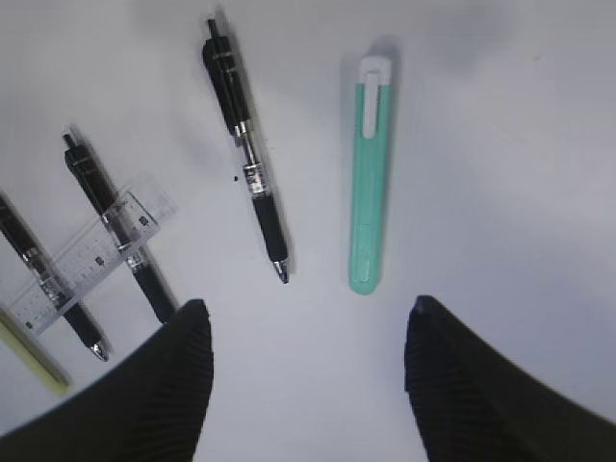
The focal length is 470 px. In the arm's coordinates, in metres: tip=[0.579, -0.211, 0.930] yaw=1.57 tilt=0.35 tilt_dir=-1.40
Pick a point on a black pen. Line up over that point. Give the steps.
Black pen: at (22, 241)
Where the gripper would land: (393, 144)
Gap right in the image ≈ -0.243 m
Gap up in the image ≈ -0.091 m
Image right, in the arm's axes = (cos(yaw), sin(yaw)) = (cos(1.57), sin(1.57)) = (0.001, 1.000)
Image up, in the arm's axes = (-sin(yaw), cos(yaw)) = (-1.000, 0.001)
Move = gap right × image right + gap up × image up = -0.243 × (0.001, 1.000) + (-0.091) × (-1.000, 0.001) = (0.091, -0.243) m
Goal = tip + move = (0.579, -0.211) + (0.091, -0.243) = (0.670, -0.454) m
Length of the move = √(0.091² + (-0.243)²) = 0.259 m
Lined up before the move (within 0.02 m)? 0.259 ≥ 0.02, so no
